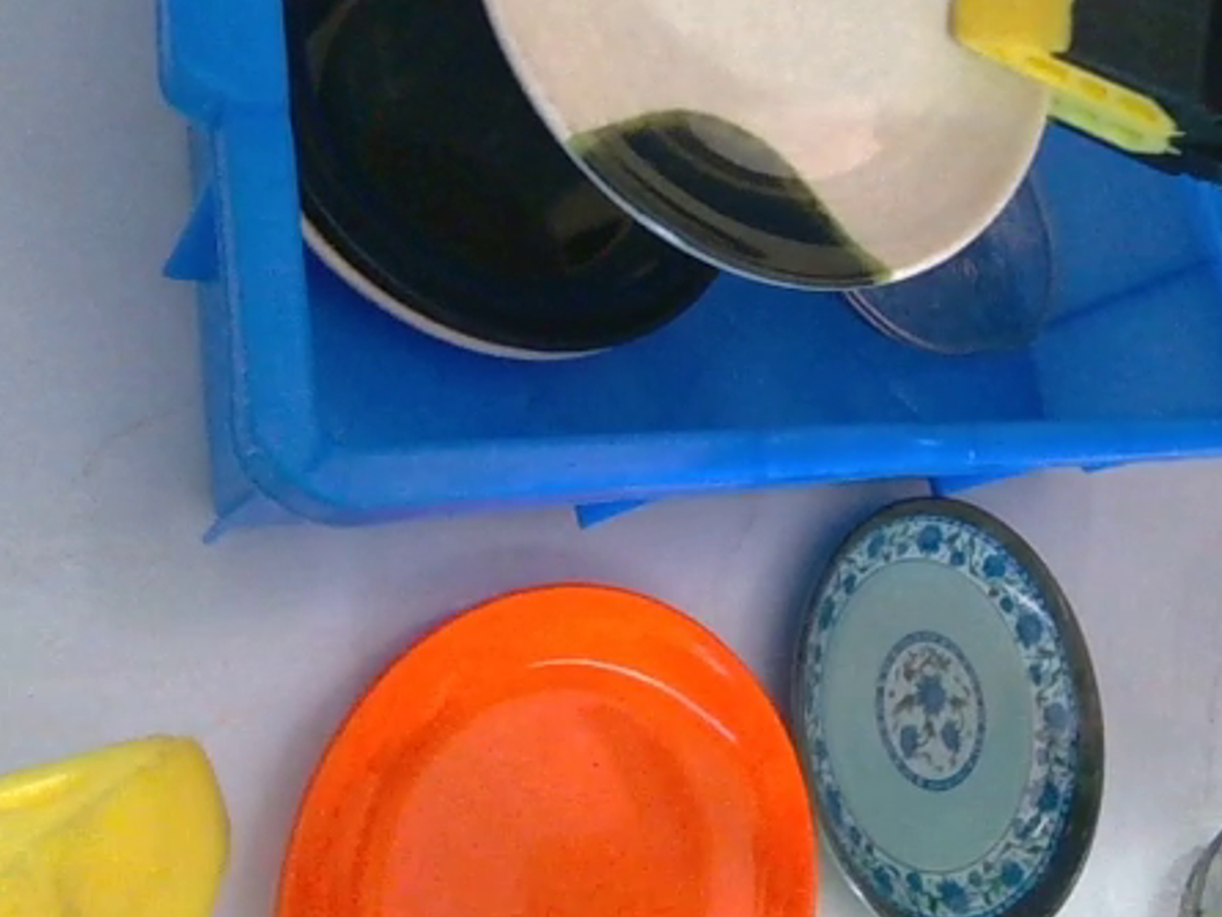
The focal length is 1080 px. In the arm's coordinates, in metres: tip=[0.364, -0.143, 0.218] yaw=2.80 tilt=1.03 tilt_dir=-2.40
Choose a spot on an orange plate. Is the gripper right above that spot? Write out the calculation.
Orange plate: pixel (550, 830)
Going straight down, the gripper lands at: (212, 830)
Gap right in the picture ≈ 0.081 m
Gap up in the picture ≈ 0.001 m
Picture right, in the arm's axes = (cos(yaw), sin(yaw)) = (cos(2.80), sin(2.80)) = (-0.942, 0.335)
Picture up, in the arm's axes = (-sin(yaw), cos(yaw)) = (-0.335, -0.942)
Move = gap right · picture right + gap up · picture up = 0.081 · (-0.942, 0.335) + 0.001 · (-0.335, -0.942) = (-0.077, 0.026) m
Target = tip + move = (0.364, -0.143) + (-0.077, 0.026) = (0.287, -0.117) m
Length of the move = √((-0.077)² + 0.026²) = 0.081 m
Lined up (within 0.02 m)? 0.081 ≥ 0.02, so no
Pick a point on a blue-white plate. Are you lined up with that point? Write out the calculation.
Blue-white plate: pixel (948, 720)
Going straight down, the gripper lands at: (212, 830)
Gap right in the picture ≈ 0.237 m
Gap up in the picture ≈ 0.039 m
Picture right, in the arm's axes = (cos(yaw), sin(yaw)) = (cos(2.80), sin(2.80)) = (-0.942, 0.335)
Picture up, in the arm's axes = (-sin(yaw), cos(yaw)) = (-0.335, -0.942)
Move = gap right · picture right + gap up · picture up = 0.237 · (-0.942, 0.335) + 0.039 · (-0.335, -0.942) = (-0.236, 0.043) m
Target = tip + move = (0.364, -0.143) + (-0.236, 0.043) = (0.128, -0.100) m
Length of the move = √((-0.236)² + 0.043²) = 0.240 m
Lined up (within 0.02 m)? 0.240 ≥ 0.02, so no
